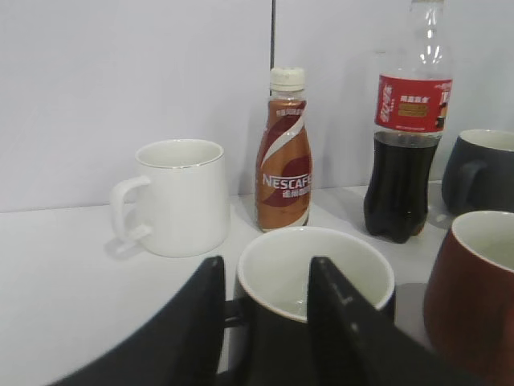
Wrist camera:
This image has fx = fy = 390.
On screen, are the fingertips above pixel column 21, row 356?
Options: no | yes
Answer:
yes
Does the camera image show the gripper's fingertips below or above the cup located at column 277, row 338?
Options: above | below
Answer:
above
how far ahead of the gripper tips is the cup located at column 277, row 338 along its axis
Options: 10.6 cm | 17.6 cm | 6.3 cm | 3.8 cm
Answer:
3.8 cm
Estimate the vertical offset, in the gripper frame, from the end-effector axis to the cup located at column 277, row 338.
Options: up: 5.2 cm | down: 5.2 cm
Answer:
down: 5.2 cm
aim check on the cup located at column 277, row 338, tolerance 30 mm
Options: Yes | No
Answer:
No
